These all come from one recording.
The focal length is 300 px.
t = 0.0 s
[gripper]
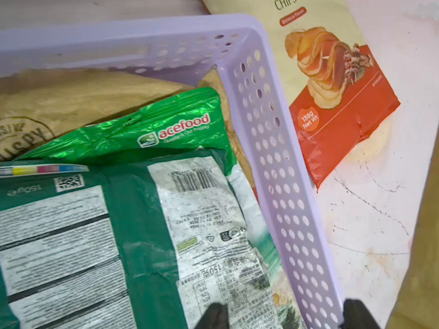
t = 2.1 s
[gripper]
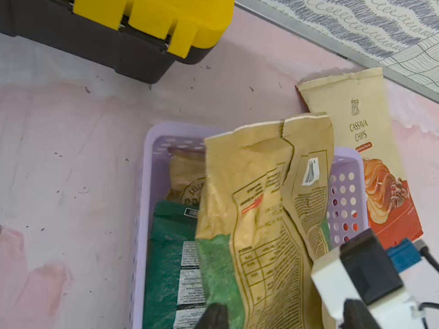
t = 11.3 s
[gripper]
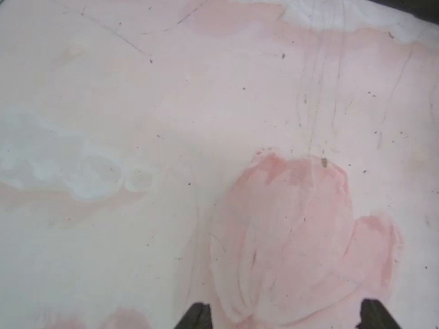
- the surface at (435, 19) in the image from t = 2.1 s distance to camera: 41.3 centimeters
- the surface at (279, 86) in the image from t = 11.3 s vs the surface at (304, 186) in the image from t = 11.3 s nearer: The surface at (304, 186) in the image from t = 11.3 s
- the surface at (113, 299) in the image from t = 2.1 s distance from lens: 30.7 centimeters
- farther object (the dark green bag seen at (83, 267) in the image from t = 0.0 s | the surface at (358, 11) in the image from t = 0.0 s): The surface at (358, 11) in the image from t = 0.0 s
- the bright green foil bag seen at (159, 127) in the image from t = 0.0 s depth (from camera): 26.0 centimeters
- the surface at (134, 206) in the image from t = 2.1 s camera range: 32.4 centimeters
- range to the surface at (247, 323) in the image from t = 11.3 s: 16.3 centimeters
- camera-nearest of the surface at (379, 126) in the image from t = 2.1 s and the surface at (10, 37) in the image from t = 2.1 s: The surface at (10, 37) in the image from t = 2.1 s
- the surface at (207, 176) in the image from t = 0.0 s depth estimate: 26.8 centimeters
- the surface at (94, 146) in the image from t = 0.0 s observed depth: 25.0 centimeters
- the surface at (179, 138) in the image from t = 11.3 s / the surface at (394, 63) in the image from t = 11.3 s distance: 17.3 centimeters
